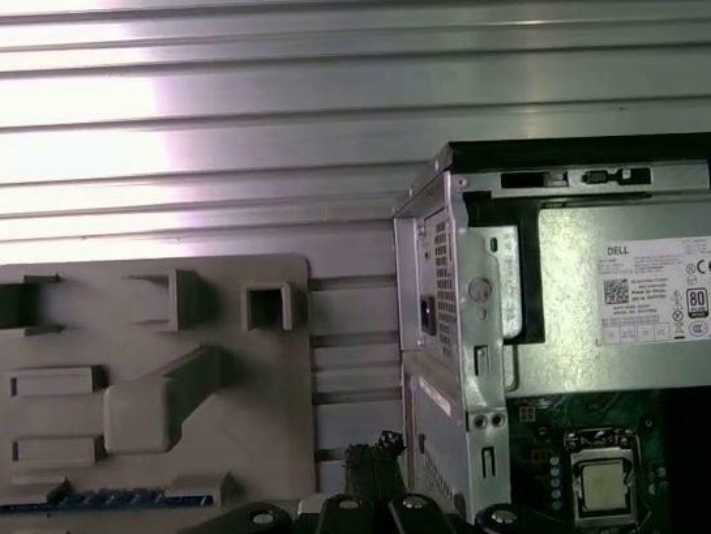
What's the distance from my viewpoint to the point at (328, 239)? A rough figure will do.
About 36 cm from the camera.
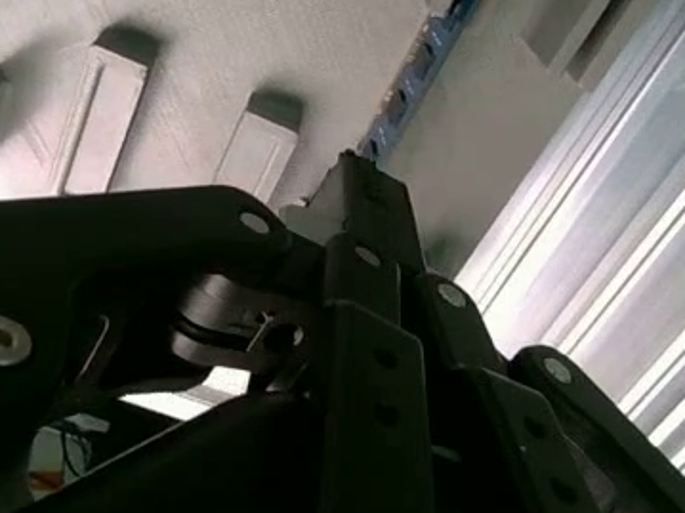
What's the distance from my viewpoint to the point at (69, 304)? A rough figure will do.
About 8 cm from the camera.
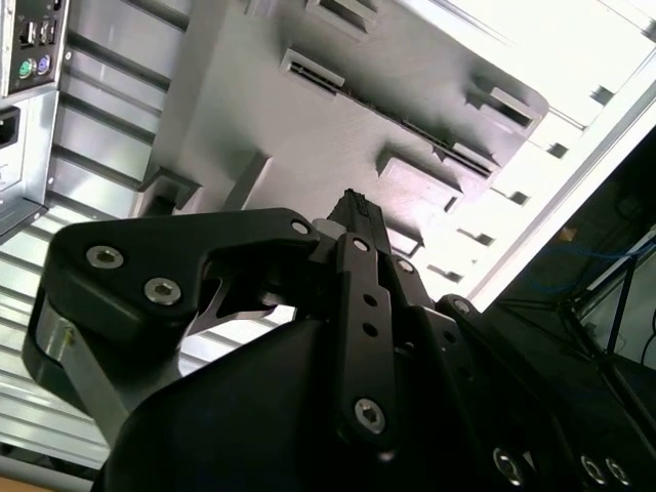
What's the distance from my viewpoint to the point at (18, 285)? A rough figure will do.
About 35 cm from the camera.
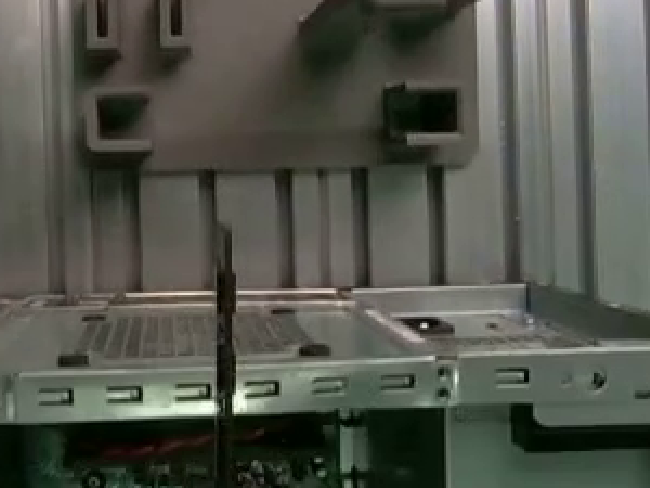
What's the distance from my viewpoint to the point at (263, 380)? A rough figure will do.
About 28 cm from the camera.
